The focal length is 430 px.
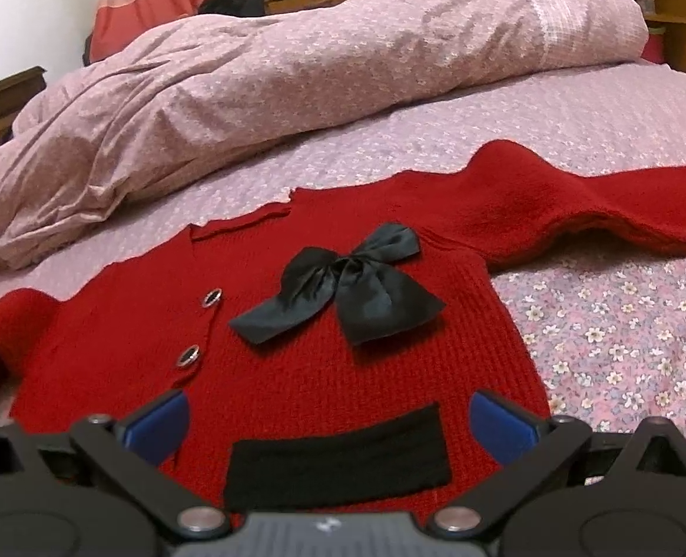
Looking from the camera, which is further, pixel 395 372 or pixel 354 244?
pixel 354 244

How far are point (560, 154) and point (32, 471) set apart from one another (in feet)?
1.618

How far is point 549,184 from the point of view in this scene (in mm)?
298

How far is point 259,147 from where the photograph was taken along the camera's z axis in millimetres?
682

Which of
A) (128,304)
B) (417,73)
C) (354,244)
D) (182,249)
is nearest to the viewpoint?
(354,244)

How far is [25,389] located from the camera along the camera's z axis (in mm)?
340

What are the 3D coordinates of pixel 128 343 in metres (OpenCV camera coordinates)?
(-0.194, 0.058, 0.359)

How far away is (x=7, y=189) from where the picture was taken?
2.057ft

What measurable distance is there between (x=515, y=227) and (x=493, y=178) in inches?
2.45

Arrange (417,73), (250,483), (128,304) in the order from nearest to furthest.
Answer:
(250,483), (128,304), (417,73)

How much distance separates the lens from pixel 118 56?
103.4cm

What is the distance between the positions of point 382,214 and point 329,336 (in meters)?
0.146

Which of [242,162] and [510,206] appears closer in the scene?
[510,206]

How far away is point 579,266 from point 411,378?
148mm

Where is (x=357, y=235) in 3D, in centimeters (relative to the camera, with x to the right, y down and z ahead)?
(1.2, -3.8, 38.2)

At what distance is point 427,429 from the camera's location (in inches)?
8.41

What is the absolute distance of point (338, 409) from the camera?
0.242m

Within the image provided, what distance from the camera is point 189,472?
9.11 inches

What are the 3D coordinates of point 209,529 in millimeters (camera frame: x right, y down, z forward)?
(-19, 36, 52)

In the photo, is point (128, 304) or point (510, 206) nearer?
point (510, 206)

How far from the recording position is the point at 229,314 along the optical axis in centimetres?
34.9

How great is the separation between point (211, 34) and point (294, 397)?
0.850 metres

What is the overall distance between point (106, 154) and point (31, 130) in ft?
0.771
